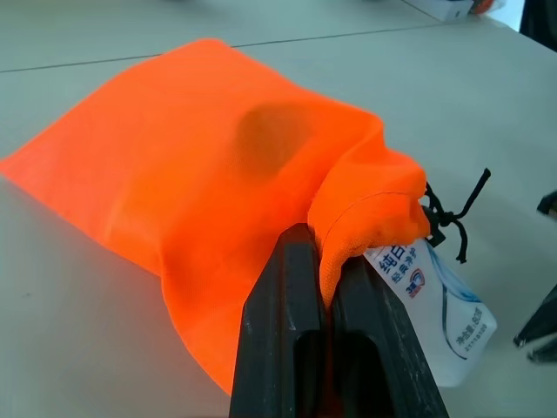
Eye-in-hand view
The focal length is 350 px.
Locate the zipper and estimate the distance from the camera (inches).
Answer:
I'd need a view that shows the zipper, and this one doesn't.
what's the real distance the spot at pixel (380, 165) to the spot at pixel (229, 136)
Answer:
1.9 inches
Work out whether the spot at pixel (448, 308) or the fabric seen at (348, 218) is the more distant one.
Answer:
the spot at pixel (448, 308)
